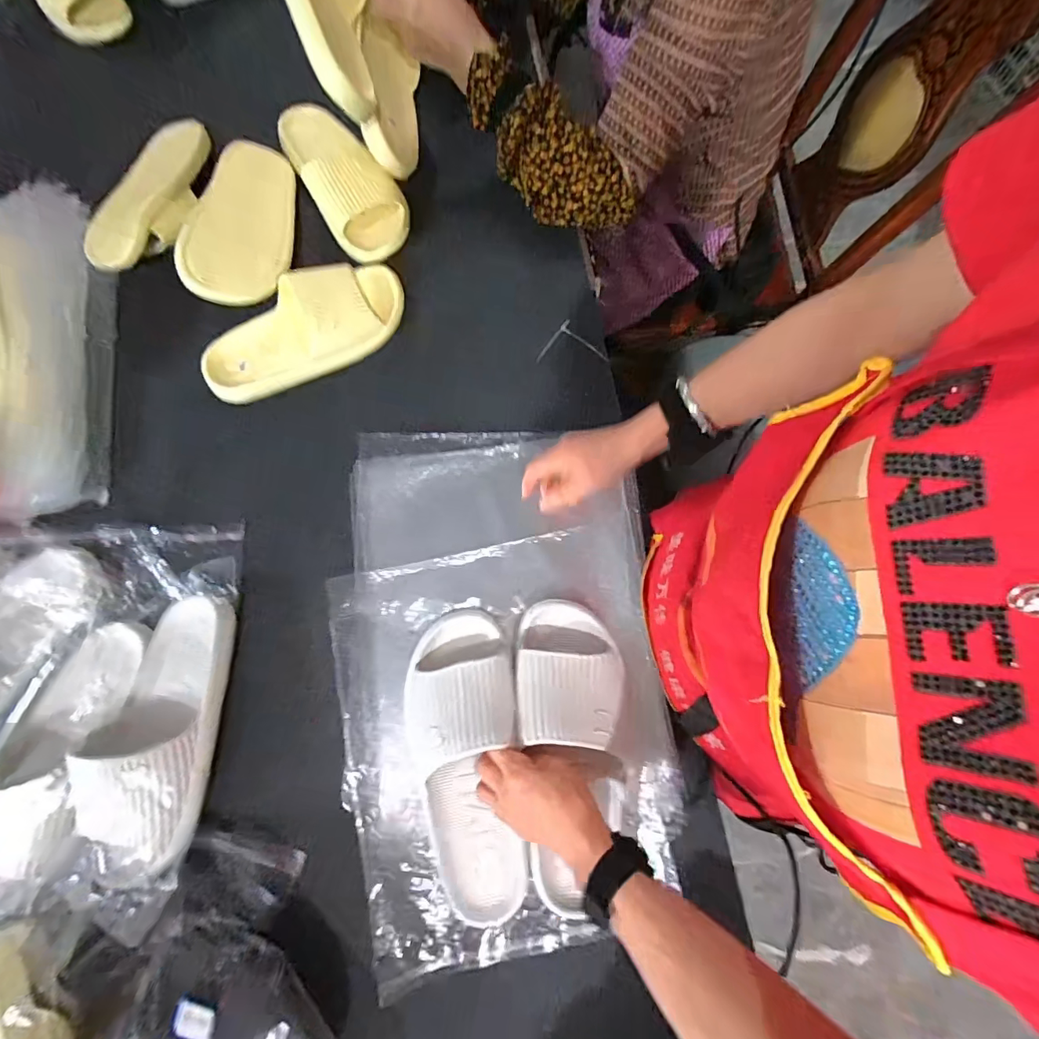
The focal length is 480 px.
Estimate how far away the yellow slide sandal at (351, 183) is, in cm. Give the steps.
Edges: (296, 105), (387, 260)
Physical span ≈ 23.5 cm
Span in pixels = √((387 - 296)² + (260 - 105)²) = 180 px
Depth = focal length × physical span / span in pixels = 480 × 23.5 / 180 = 62.7 cm
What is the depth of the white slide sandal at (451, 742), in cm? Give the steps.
Edges: (451, 611), (477, 927)
Physical span ≈ 29.8 cm
Span in pixels = √((477 - 451)² + (927 - 611)²) = 317 px
Depth = focal length × physical span / span in pixels = 480 × 29.8 / 317 = 45.1 cm
